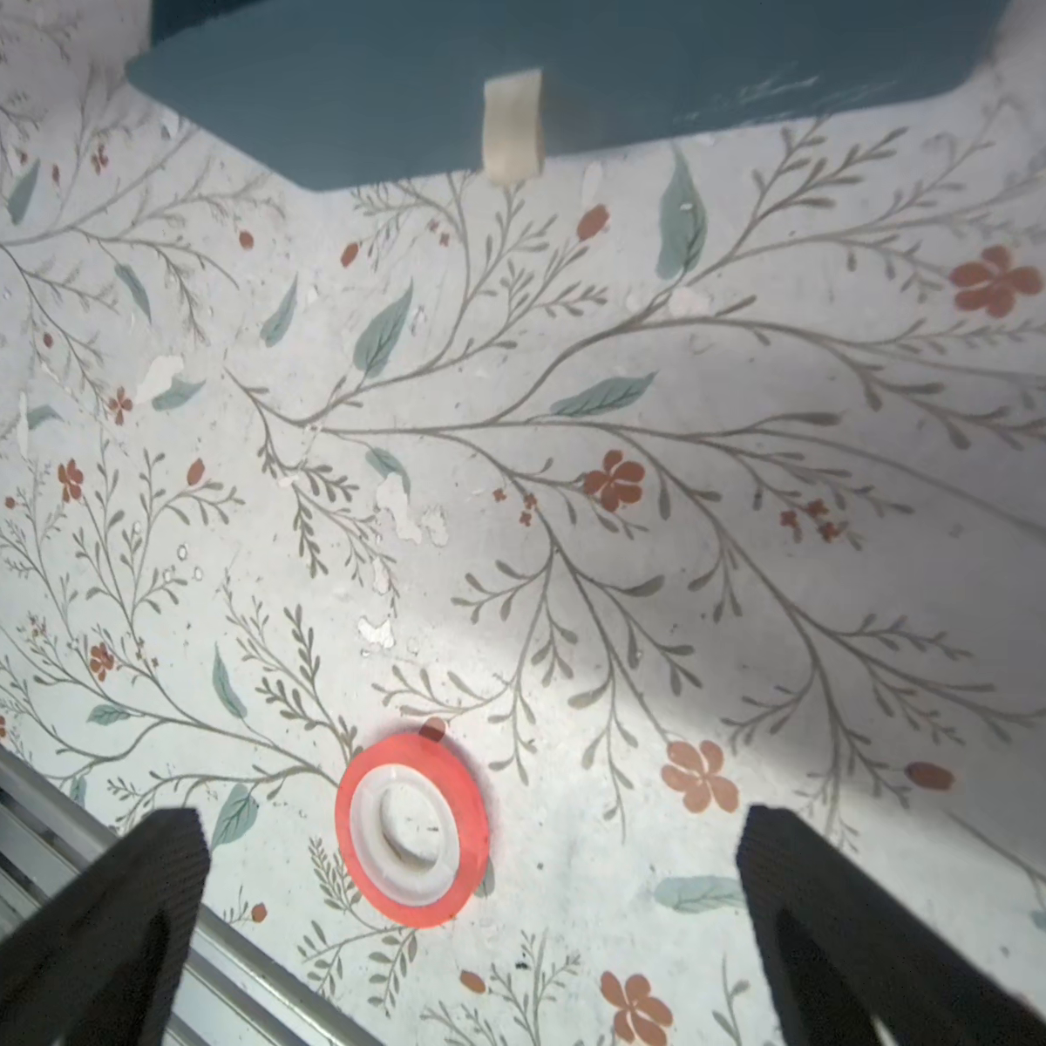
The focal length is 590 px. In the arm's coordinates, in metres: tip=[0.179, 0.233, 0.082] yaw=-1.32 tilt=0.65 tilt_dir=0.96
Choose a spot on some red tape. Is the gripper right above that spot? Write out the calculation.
Red tape: at (410, 750)
Where the gripper would land: (595, 709)
Offset right in the picture ≈ -0.057 m
Offset up in the picture ≈ -0.018 m
Picture right, in the arm's axes = (cos(yaw), sin(yaw)) = (cos(-1.32), sin(-1.32)) = (0.248, -0.969)
Picture up, in the arm's axes = (-sin(yaw), cos(yaw)) = (0.969, 0.248)
Move = offset right × picture right + offset up × picture up = -0.057 × (0.248, -0.969) + (-0.018) × (0.969, 0.248) = (-0.032, 0.051) m
Goal = tip + move = (0.179, 0.233) + (-0.032, 0.051) = (0.147, 0.284) m
Distance to move = √((-0.032)² + 0.051²) = 0.060 m
Lined up (within 0.02 m)? 0.060 ≥ 0.02, so no
